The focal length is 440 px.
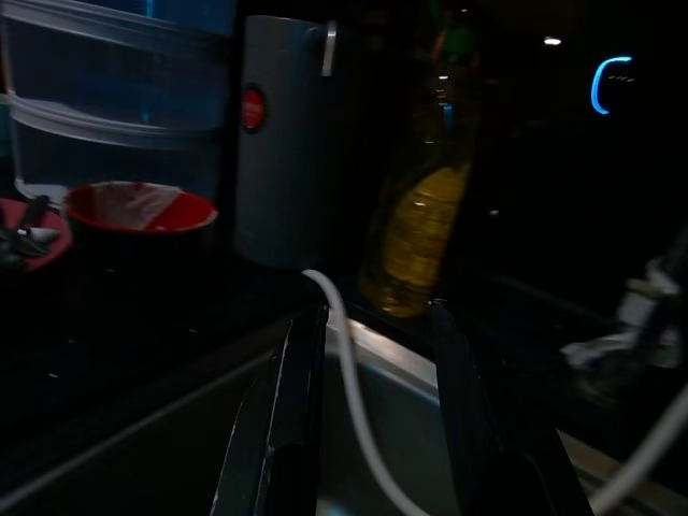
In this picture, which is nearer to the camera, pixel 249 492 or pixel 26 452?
pixel 249 492

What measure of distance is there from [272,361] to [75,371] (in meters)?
0.27

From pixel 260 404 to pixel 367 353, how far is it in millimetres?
350

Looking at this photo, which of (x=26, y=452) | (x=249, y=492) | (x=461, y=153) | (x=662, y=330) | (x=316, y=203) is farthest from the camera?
(x=316, y=203)

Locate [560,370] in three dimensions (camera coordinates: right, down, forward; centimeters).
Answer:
(19.5, 11.1, 38.9)

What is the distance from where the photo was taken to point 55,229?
41.8 centimetres

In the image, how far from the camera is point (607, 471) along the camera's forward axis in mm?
316

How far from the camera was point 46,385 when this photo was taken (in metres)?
0.27

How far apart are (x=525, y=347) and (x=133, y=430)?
0.34 metres

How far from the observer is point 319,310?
3.94 inches

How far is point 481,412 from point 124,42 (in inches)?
19.81

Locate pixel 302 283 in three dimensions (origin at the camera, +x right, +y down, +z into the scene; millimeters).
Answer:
(-44, 39, 467)

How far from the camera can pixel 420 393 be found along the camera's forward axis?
1.254 ft

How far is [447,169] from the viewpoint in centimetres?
39.7

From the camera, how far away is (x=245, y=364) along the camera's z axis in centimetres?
37.5

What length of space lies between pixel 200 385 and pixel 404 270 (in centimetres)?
21.8

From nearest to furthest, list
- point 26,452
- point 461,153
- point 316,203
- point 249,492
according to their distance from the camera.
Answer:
1. point 249,492
2. point 26,452
3. point 461,153
4. point 316,203

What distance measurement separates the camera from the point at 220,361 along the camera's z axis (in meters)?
0.35

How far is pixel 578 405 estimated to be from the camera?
0.35 m

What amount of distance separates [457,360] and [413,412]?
0.32 meters

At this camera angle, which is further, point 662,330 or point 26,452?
point 662,330

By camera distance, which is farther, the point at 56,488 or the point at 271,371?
the point at 56,488

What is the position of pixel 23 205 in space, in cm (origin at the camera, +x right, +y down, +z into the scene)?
(-33.2, -4.2, 45.1)
